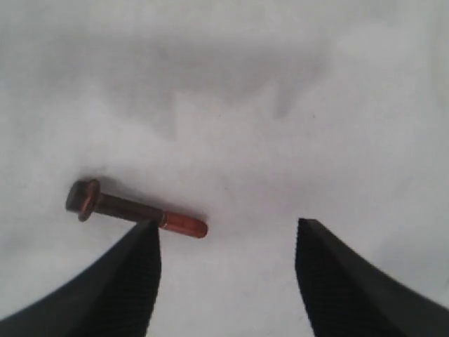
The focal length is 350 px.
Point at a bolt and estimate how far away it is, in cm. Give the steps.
Pixel: (133, 209)
Edges: (67, 196), (188, 214)
Span in the image = √((188 − 67)² + (214 − 196)²) = 122 px
Actual span ≈ 6.2 cm
Distance from the camera = focal length × actual span ÷ span in the image = 350 × 6.2 ÷ 122 = 17.8 cm
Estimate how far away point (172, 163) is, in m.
0.173
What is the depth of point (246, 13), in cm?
15.5
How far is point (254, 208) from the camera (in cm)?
19.9
